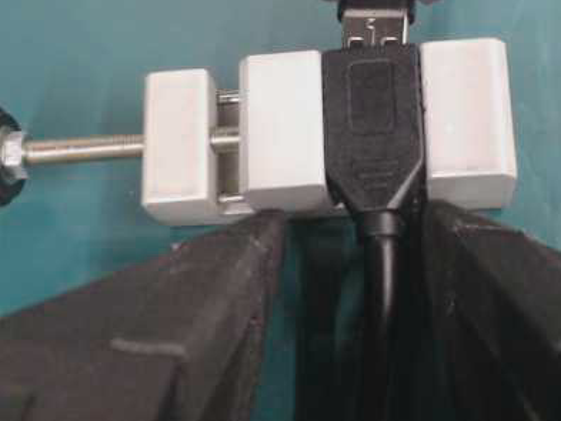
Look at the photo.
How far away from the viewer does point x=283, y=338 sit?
About 15.4 centimeters.
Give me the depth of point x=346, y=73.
About 14.1 centimeters.
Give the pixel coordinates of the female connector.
x=374, y=129
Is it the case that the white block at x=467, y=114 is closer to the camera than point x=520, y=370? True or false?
False.
